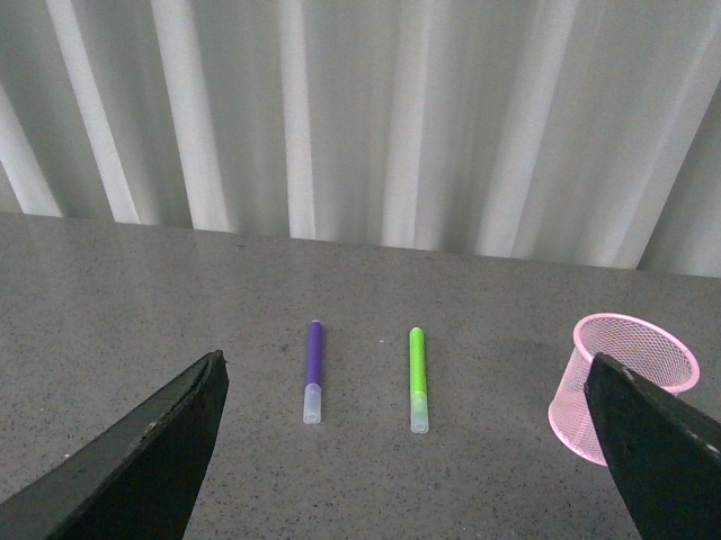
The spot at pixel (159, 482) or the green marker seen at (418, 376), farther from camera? green marker seen at (418, 376)
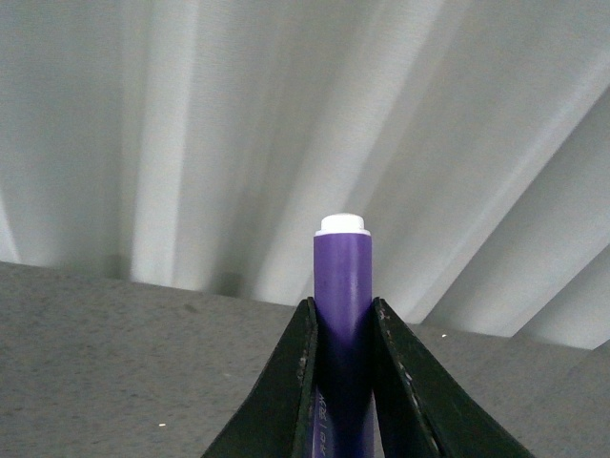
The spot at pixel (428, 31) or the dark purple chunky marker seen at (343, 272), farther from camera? spot at pixel (428, 31)
